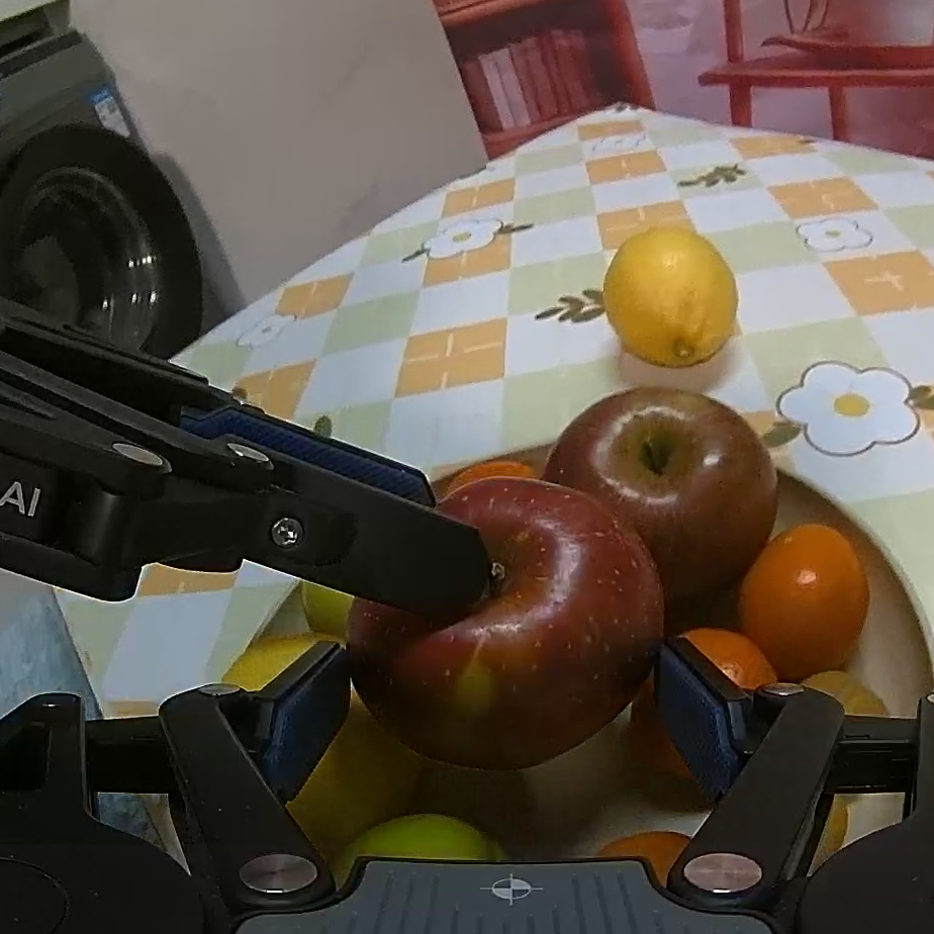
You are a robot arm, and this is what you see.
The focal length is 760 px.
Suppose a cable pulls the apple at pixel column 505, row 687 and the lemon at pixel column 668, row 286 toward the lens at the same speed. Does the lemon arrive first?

No.

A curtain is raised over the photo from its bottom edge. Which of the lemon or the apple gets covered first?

The apple.

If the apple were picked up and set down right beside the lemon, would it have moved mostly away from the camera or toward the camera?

Away from the camera.

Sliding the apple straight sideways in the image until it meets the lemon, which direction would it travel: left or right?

Right.

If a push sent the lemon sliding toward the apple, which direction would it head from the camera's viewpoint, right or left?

Left.

